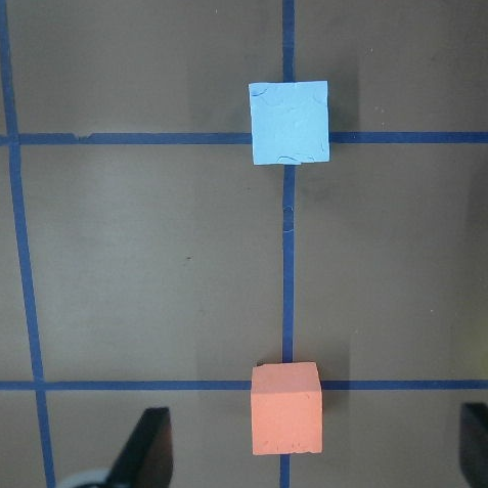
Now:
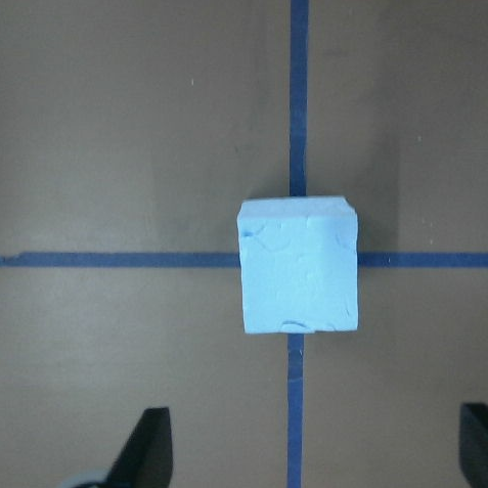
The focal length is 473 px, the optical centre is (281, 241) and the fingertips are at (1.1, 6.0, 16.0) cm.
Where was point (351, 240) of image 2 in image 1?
[323, 98]
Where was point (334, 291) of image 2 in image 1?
[313, 134]
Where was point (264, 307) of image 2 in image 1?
[266, 146]
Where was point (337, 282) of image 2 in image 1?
[315, 128]
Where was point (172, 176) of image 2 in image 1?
[201, 77]
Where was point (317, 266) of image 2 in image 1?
[301, 117]
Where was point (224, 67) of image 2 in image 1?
[238, 0]
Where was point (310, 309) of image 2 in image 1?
[297, 147]
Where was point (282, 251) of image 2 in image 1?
[278, 106]
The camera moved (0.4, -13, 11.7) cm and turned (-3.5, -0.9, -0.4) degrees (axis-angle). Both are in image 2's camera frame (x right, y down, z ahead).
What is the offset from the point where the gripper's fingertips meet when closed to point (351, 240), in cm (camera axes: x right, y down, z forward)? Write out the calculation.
In image 1: (323, 98)
Lens distortion: small
Without the rotation = (323, 98) rotated by (3.5, 0.9, 0.4) degrees = (333, 66)
Disparity in y = 66 − 240 = -174 px
Pixels from centre = 66 − 241 = -175 px
Depth = (focal length × move down − pixels from centre × move ahead) / disparity = (473 × (-13) − (-175) × 11.7) / (-174) = (-6149 − (-2047.5)) / (-174) = -4101.5 / (-174) = 23.6 cm
Right of the camera = (x − centre x) × depth / focal length = (351 − 281) × 23.6 / 473 = 3.5 cm
Down from the camera = (y − centre y) × depth / focal length = (240 − 241) × 23.6 / 473 = 0.0 cm
Offset = (right, down, depth) − fingertips = (3.5, 0.0, 23.6) − (1.1, 6.0, 16.0) = (2.4, -6.0, 7.6) cm
If I closed now, would that point be between the fingertips? no
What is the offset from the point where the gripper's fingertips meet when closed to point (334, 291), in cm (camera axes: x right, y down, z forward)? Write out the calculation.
In image 1: (313, 134)
Lens distortion: small
Without the rotation = (313, 134) rotated by (3.5, 0.9, 0.4) degrees = (322, 103)
Disparity in y = 103 − 291 = -188 px
Pixels from centre = 103 − 241 = -138 px
Depth = (focal length × move down − pixels from centre × move ahead) / disparity = (473 × (-13) − (-138) × 11.7) / (-188) = (-6149 − (-1614.6)) / (-188) = -4534.4 / (-188) = 24.1 cm
Right of the camera = (x − centre x) × depth / focal length = (334 − 281) × 24.1 / 473 = 2.7 cm
Down from the camera = (y − centre y) × depth / focal length = (291 − 241) × 24.1 / 473 = 2.5 cm
Offset = (right, down, depth) − fingertips = (2.7, 2.5, 24.1) − (1.1, 6.0, 16.0) = (1.6, -3.5, 8.1) cm
If I closed now, would that point be between the fingertips? no
